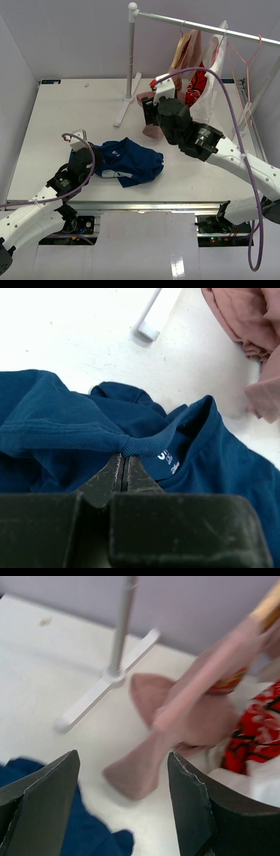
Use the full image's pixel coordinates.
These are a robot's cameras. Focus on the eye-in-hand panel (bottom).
[request] What lateral offset separates the t-shirt at x=89, y=845 from the gripper's fingertips? I need it in centimeters. Round it.
[reply] 6cm to the left
[request] What is the depth value of the t-shirt at x=89, y=845? I need it in centimeters. Round it.
[reply] about 36cm
